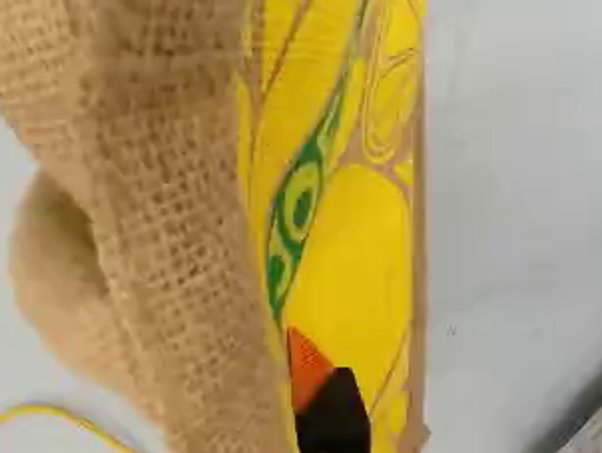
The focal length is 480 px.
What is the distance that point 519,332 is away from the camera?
613 mm

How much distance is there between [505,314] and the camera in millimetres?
608

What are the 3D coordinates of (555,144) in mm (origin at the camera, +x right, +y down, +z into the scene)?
(285, -90, 553)

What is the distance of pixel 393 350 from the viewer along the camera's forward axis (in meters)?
0.301

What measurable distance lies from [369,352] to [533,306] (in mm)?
420

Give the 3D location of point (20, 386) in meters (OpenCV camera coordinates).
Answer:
(-0.416, 0.237, 0.674)

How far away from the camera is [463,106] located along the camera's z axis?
54.8 centimetres

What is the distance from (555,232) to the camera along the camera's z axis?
0.578 metres

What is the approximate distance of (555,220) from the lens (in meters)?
0.575

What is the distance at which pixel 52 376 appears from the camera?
0.663 m

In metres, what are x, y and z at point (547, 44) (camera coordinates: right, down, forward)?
(0.258, -0.188, 0.527)

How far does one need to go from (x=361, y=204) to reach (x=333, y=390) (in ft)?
0.335

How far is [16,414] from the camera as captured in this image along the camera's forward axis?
0.687 m

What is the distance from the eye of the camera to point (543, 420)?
641 millimetres
